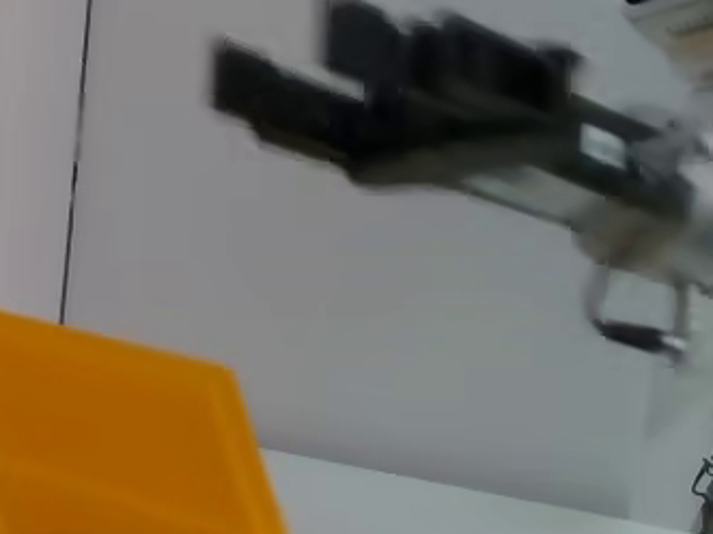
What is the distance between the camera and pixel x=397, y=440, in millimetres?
856 millimetres
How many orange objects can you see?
Just one.
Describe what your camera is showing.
A blurred dark mechanical device, which looks like part of a robot arm or gripper, extends in from the upper right in front of a plain grey-white background, with part of an orange plastic bin at the lower left.
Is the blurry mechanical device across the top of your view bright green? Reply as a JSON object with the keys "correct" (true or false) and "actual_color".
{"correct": false, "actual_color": "mostly black and dark grey"}
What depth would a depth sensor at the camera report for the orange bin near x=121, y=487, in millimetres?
534 millimetres
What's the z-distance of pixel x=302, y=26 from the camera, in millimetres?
851 millimetres
